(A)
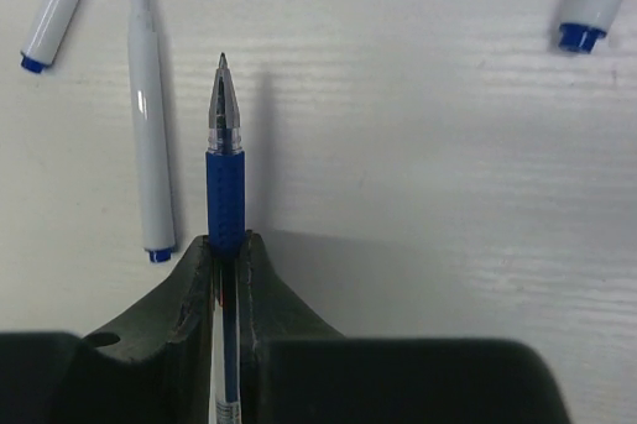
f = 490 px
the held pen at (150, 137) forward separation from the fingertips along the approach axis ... 27 mm
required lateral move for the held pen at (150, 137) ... left
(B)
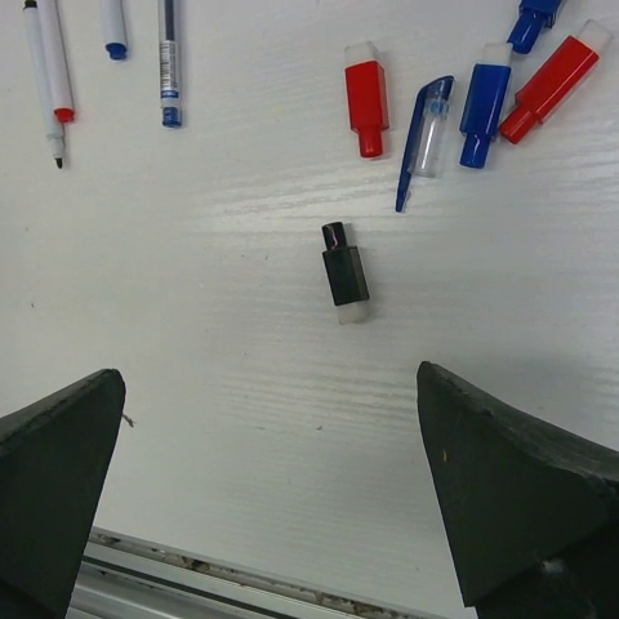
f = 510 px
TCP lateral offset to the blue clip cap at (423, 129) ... right: 57 mm
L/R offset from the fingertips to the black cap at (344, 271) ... right: 29 mm
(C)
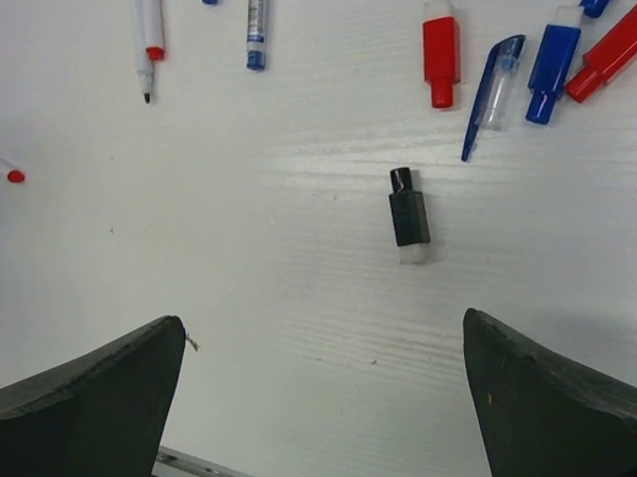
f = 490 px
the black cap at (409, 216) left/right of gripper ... right
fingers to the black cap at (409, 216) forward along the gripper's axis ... 64 mm
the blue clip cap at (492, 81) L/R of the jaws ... right
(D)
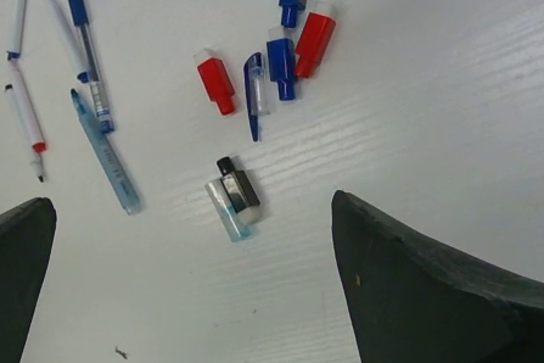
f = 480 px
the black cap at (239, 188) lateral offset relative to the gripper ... right: 23 mm
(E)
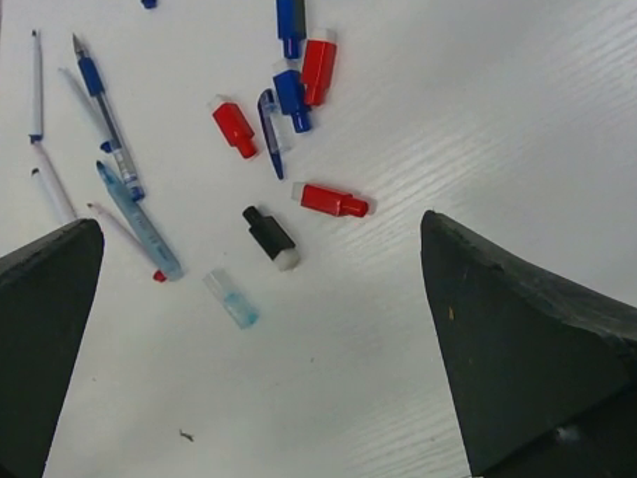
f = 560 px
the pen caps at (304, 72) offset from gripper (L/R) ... right: 20 mm
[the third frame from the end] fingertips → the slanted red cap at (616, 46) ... 137 mm
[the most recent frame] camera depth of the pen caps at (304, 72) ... 291 mm
